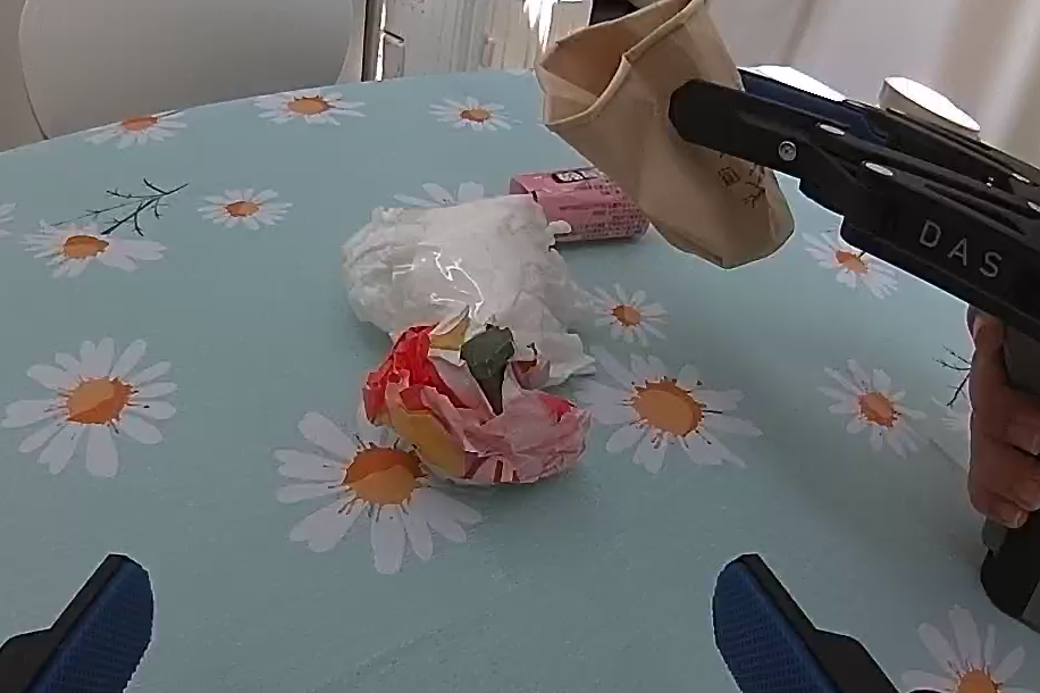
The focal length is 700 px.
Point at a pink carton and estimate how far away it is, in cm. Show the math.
Position in the image: (584, 206)
Endpoints: (575, 169), (579, 243)
Size in the image = sqrt((579 - 575)^2 + (243 - 169)^2) = 74 px
Physical size: about 3.4 cm
Distance from the camera = focal length * physical size / size in the image = 700 * 3.4 / 74 = 32.2 cm
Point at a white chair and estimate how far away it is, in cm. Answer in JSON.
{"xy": [186, 10], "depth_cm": 68.1}
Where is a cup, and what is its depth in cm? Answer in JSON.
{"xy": [659, 148], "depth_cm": 19.2}
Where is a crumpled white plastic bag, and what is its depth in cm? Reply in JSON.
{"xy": [464, 272], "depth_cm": 22.4}
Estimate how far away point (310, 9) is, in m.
0.75
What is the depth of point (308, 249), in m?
0.29
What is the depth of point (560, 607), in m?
0.18
